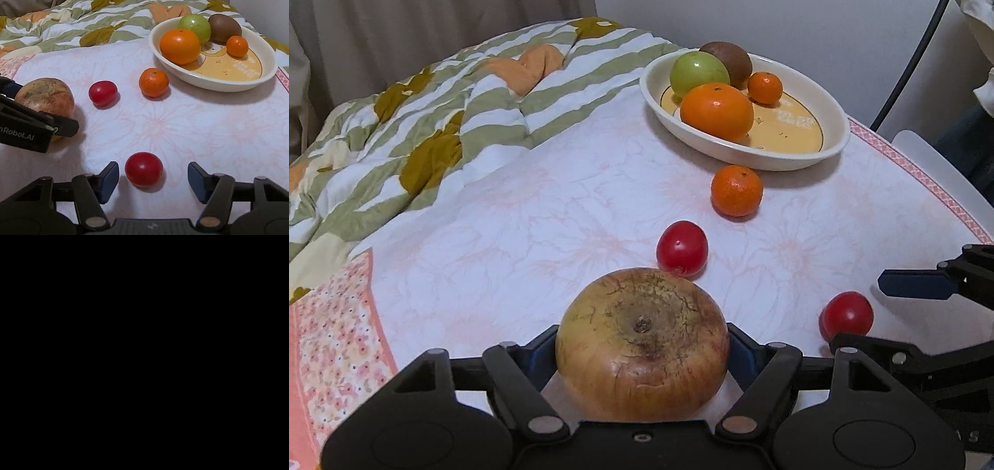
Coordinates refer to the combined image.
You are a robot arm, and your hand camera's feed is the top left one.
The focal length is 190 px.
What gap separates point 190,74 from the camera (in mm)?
210

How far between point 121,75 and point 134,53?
57 millimetres

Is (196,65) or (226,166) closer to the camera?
(226,166)

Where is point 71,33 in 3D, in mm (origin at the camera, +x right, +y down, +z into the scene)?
(-310, -353, 733)

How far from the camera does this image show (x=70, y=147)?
0.657 feet

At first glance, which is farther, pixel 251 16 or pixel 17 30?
pixel 251 16

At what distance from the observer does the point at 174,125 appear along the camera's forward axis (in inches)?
8.31

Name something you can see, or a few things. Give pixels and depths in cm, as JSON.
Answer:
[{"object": "cherry tomato", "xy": [144, 168], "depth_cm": 15.6}]

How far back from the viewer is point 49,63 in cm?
31.2

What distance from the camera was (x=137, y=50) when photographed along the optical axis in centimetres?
30.8

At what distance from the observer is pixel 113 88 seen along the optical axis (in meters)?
0.229

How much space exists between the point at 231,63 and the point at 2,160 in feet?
1.150

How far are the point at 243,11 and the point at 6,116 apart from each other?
132.6 centimetres

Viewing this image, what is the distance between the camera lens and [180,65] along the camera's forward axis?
0.875 feet

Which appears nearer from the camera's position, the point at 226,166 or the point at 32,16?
the point at 226,166

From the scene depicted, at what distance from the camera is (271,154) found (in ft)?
0.582

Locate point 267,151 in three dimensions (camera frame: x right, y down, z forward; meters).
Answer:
(0.134, 0.037, 0.180)

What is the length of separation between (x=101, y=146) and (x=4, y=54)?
838 mm
